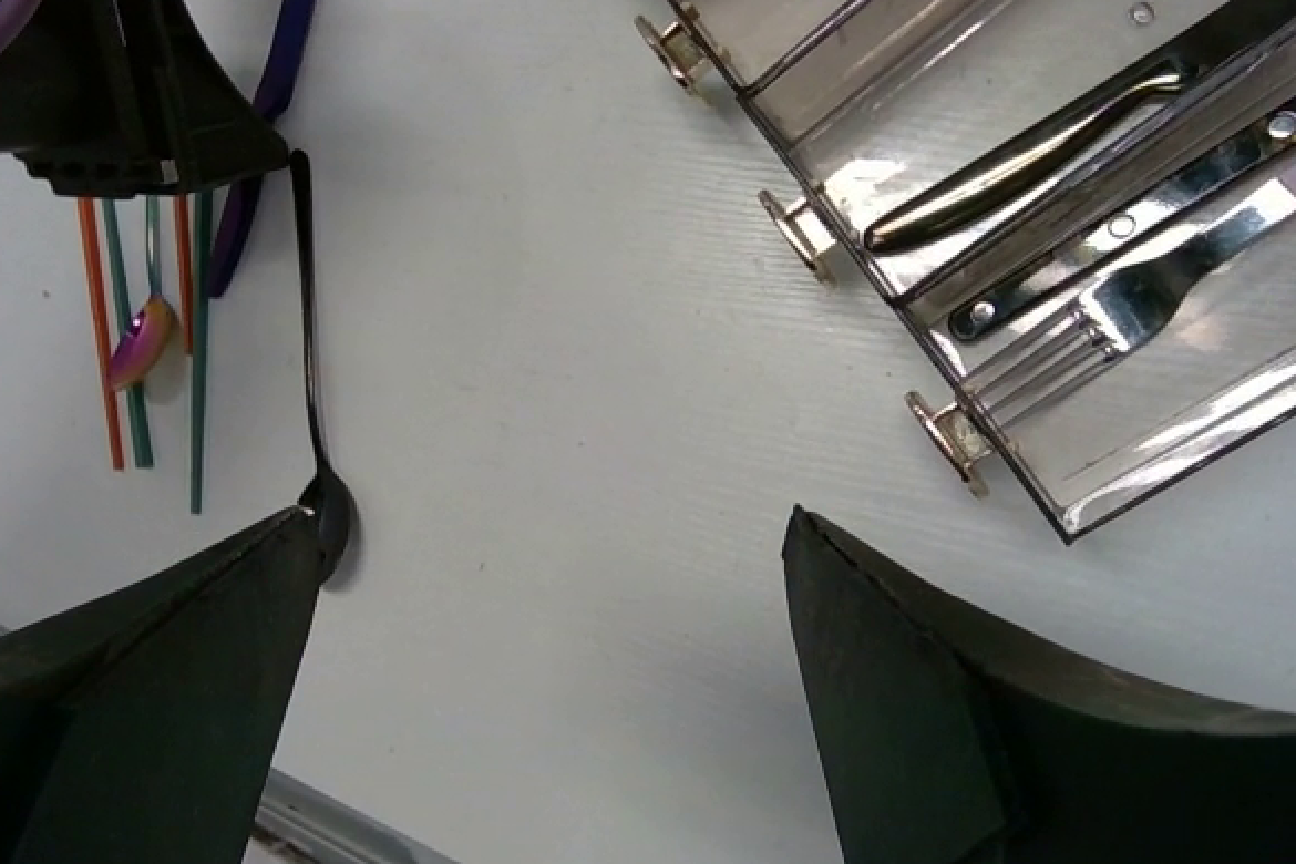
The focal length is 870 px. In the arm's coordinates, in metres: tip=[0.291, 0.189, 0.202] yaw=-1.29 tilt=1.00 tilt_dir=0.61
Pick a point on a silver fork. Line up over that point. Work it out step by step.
Silver fork: pixel (1126, 309)
Going straight down, the gripper lands at: (803, 494)
Gap right in the image ≈ 0.103 m
Gap up in the image ≈ 0.059 m
Image right, in the arm's axes = (cos(yaw), sin(yaw)) = (cos(-1.29), sin(-1.29)) = (0.277, -0.961)
Image up, in the arm's axes = (-sin(yaw), cos(yaw)) = (0.961, 0.277)
Move = gap right * image right + gap up * image up = 0.103 * (0.277, -0.961) + 0.059 * (0.961, 0.277) = (0.085, -0.083) m
Target = tip + move = (0.291, 0.189) + (0.085, -0.083) = (0.376, 0.106) m
Length of the move = sqrt(0.085^2 + (-0.083)^2) = 0.119 m
Already lined up (within 0.02 m)? 0.119 >= 0.02, so no
